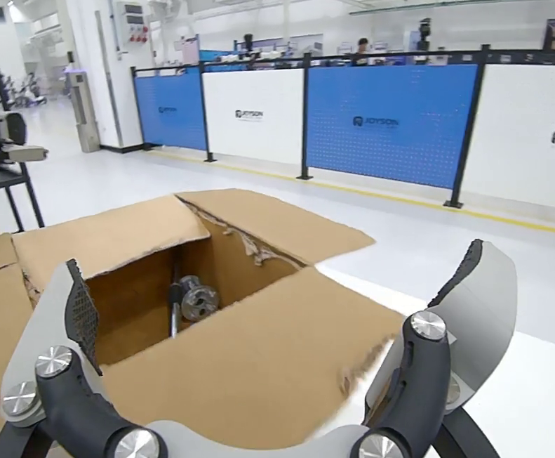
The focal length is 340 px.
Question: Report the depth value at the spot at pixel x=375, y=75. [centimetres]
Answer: 283.5 centimetres.

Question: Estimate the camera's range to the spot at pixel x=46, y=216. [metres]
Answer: 2.667 metres.

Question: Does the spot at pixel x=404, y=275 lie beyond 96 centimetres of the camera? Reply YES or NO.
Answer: YES.

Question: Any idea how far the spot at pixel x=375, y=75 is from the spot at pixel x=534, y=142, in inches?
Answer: 51.4 inches.

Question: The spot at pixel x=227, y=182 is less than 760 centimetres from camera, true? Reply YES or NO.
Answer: YES.

